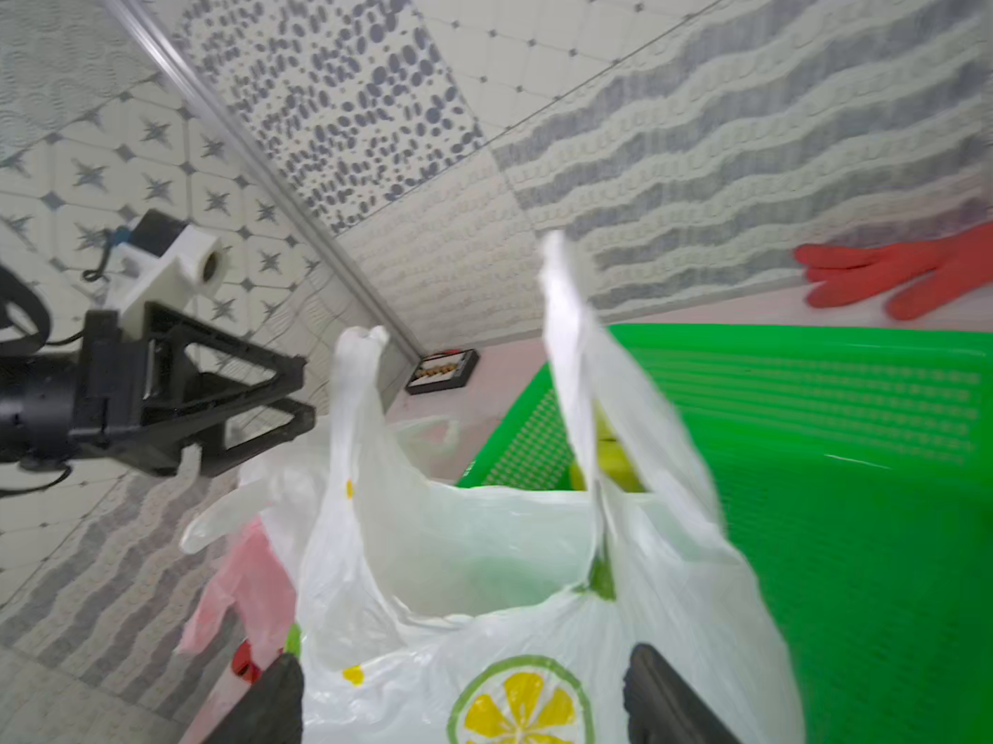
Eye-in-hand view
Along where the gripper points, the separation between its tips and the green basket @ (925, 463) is 20.0 cm.
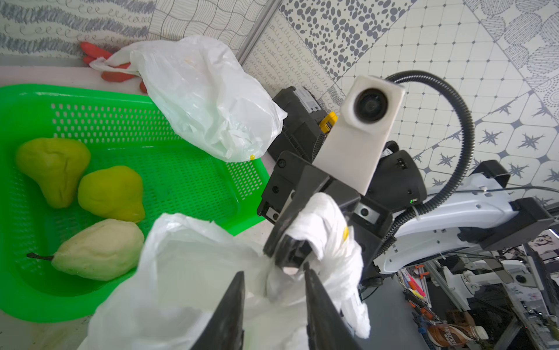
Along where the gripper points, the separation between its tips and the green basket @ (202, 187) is 30.8 cm.
